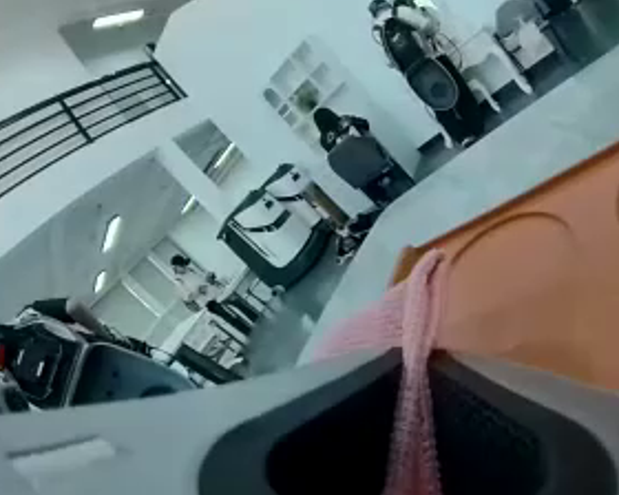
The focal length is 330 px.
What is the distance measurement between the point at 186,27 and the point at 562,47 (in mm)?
4333

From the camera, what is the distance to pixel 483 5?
86.88 inches

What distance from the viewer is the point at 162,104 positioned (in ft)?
14.412

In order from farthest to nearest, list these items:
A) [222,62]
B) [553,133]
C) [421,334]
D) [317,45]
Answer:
[222,62] > [317,45] > [553,133] > [421,334]

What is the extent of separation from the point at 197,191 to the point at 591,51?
14.585ft

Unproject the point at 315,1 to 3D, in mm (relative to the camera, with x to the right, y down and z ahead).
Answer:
(-91, -2449, 2882)

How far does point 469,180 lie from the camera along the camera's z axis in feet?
1.305

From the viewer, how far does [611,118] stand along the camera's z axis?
21.3 centimetres

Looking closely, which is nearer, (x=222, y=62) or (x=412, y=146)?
(x=412, y=146)

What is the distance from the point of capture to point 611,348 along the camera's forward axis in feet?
0.236

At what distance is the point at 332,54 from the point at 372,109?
72.2cm

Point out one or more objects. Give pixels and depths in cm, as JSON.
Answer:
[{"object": "cloth", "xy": [412, 381], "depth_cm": 10.0}]

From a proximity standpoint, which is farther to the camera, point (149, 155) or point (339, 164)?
point (149, 155)

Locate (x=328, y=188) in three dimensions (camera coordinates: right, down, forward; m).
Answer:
(0.199, -0.665, 3.836)

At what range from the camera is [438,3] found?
2387 millimetres

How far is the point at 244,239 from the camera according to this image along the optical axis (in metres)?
3.865

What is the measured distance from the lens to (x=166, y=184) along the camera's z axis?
470.8cm

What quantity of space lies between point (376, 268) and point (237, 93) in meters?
4.036
